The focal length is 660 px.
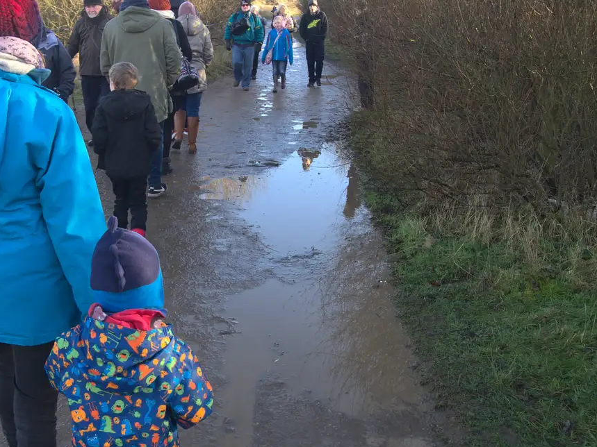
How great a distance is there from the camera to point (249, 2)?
1378 cm

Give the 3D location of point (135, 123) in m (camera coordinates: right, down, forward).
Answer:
(-1.40, -0.85, 5.50)

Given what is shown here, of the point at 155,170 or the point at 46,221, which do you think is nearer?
the point at 46,221

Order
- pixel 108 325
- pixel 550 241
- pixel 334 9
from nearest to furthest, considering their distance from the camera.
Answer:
pixel 108 325
pixel 550 241
pixel 334 9

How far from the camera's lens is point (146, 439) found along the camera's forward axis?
2.07 meters

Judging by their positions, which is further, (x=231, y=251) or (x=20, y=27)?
(x=231, y=251)

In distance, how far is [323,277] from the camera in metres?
5.47

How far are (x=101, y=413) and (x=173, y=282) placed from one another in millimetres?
3191

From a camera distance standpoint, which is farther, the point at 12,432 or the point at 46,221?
the point at 12,432

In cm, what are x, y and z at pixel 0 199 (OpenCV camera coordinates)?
(-99, -8, 208)

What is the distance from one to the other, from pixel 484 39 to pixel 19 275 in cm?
486

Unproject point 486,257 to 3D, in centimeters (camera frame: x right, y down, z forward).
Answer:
(147, 27, 538)

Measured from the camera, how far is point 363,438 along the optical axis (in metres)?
3.46

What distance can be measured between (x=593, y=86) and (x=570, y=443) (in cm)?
299

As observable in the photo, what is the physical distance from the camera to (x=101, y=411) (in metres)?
2.04

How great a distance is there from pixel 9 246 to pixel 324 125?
9.70m

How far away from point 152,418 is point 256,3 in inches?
1568

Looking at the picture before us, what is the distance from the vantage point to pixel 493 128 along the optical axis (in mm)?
5995

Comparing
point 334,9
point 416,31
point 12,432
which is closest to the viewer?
point 12,432

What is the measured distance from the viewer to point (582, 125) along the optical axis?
5.44 meters

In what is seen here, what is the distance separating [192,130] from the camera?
29.0 ft

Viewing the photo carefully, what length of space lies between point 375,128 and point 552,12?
4415 mm

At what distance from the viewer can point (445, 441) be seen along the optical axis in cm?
343
